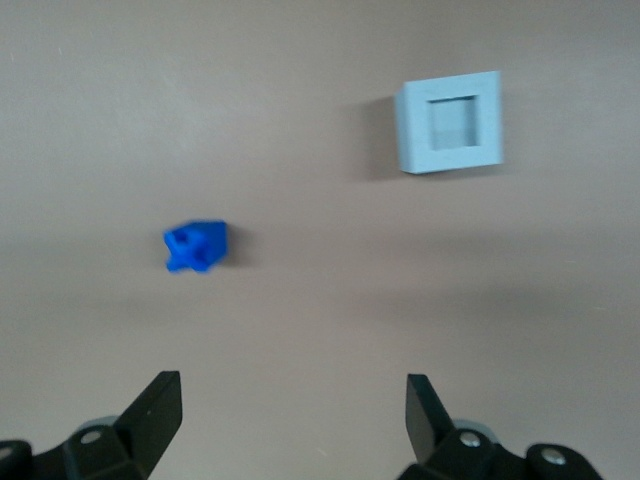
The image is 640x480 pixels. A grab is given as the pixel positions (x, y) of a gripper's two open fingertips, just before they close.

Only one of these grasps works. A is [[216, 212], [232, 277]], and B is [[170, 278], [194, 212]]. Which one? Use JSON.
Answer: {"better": "B", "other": "slips"}

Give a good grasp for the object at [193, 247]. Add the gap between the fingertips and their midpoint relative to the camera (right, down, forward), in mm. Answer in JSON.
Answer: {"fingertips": [[186, 209], [208, 283]], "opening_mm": 88, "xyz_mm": [-144, 8, 436]}

